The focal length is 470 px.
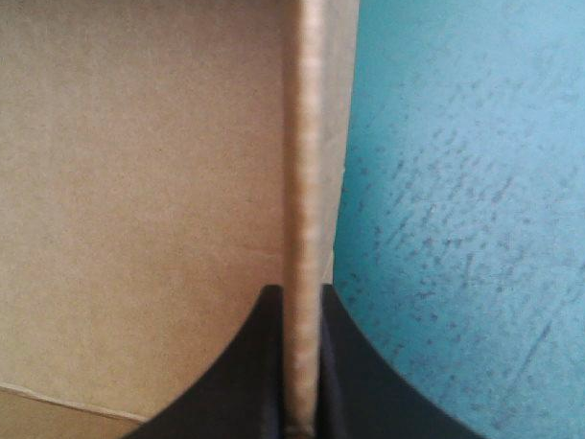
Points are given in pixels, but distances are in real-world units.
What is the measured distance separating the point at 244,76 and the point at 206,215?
51mm

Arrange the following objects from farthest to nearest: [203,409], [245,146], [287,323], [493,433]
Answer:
1. [493,433]
2. [245,146]
3. [287,323]
4. [203,409]

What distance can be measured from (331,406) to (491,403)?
188 millimetres

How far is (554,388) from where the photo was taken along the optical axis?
22.3 centimetres

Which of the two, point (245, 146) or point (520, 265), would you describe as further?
point (520, 265)

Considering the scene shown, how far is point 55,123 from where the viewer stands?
0.564 ft

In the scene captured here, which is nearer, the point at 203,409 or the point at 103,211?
the point at 203,409

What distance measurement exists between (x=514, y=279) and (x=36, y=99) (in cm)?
22.1

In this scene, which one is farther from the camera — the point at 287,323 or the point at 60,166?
the point at 60,166

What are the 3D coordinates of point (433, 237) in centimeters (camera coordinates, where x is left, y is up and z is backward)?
(-7.2, -0.9, -24.3)

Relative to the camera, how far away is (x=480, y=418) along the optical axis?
229 millimetres

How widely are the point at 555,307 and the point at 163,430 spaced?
216 mm

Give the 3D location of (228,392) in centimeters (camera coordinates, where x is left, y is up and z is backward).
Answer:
(1.0, -2.7, -7.5)

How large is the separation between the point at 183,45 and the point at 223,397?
12.2 centimetres

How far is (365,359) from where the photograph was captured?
0.086 metres

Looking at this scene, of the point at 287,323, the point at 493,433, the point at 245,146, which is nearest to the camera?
the point at 287,323

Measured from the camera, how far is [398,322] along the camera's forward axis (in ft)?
0.795

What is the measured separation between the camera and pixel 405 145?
0.252m

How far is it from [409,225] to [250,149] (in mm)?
117

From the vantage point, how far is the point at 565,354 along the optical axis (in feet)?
0.735

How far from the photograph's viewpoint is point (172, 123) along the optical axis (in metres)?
0.164

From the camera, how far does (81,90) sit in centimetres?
16.7

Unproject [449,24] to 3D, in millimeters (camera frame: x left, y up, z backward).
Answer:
(-85, 106, -254)
